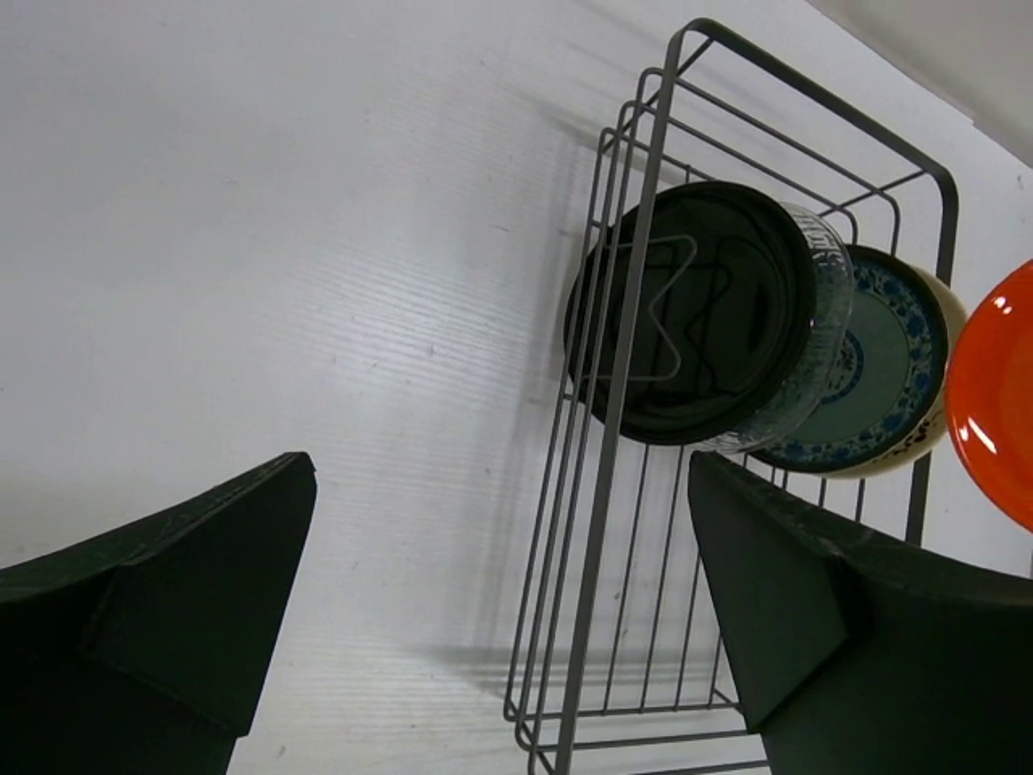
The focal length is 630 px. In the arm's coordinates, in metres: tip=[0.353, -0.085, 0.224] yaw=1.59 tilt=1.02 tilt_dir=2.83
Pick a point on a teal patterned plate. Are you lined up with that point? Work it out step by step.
Teal patterned plate: at (888, 375)
Where the gripper would land, going straight down: (324, 444)
Error right in the picture ≈ 0.311 m
Error up in the picture ≈ 0.039 m
Picture right, in the arm's axes = (cos(yaw), sin(yaw)) = (cos(1.59), sin(1.59)) = (-0.019, 1.000)
Picture up, in the arm's axes = (-sin(yaw), cos(yaw)) = (-1.000, -0.019)
Move = error right × picture right + error up × picture up = 0.311 × (-0.019, 1.000) + 0.039 × (-1.000, -0.019) = (-0.045, 0.310) m
Target = tip + move = (0.353, -0.085) + (-0.045, 0.310) = (0.308, 0.225) m
Length of the move = √((-0.045)² + 0.310²) = 0.313 m
Lined up (within 0.02 m)? 0.313 ≥ 0.02, so no
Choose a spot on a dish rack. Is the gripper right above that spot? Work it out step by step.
Dish rack: at (618, 687)
Where the gripper would land, going straight down: (324, 444)
Error right in the picture ≈ 0.197 m
Error up in the picture ≈ -0.169 m
Picture right, in the arm's axes = (cos(yaw), sin(yaw)) = (cos(1.59), sin(1.59)) = (-0.019, 1.000)
Picture up, in the arm's axes = (-sin(yaw), cos(yaw)) = (-1.000, -0.019)
Move = error right × picture right + error up × picture up = 0.197 × (-0.019, 1.000) + (-0.169) × (-1.000, -0.019) = (0.165, 0.200) m
Target = tip + move = (0.353, -0.085) + (0.165, 0.200) = (0.518, 0.115) m
Length of the move = √(0.165² + 0.200²) = 0.259 m
Lined up (within 0.02 m)? 0.259 ≥ 0.02, so no
